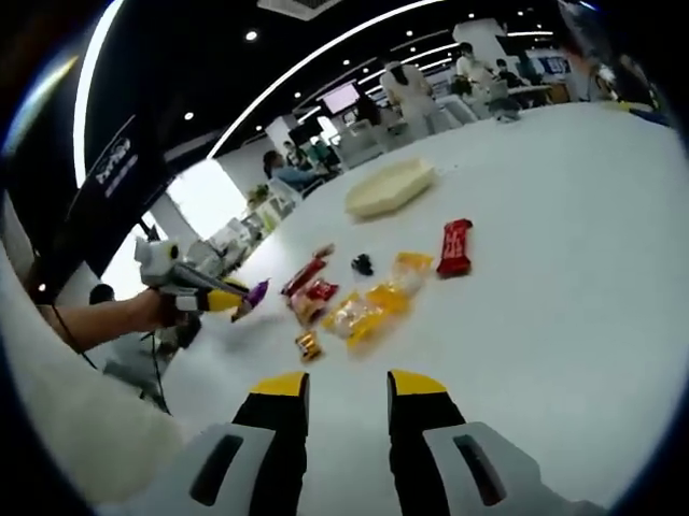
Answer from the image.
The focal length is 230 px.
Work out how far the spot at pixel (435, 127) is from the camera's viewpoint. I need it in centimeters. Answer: approximately 180.0 cm
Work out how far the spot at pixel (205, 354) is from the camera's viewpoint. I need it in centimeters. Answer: approximately 36.7 cm
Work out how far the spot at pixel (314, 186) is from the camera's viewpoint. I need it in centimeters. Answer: approximately 235.1 cm
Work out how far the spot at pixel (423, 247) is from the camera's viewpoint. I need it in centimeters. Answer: approximately 26.7 cm
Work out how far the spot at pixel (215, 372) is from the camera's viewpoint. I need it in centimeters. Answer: approximately 29.5 cm
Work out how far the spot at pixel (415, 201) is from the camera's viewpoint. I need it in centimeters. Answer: approximately 38.6 cm
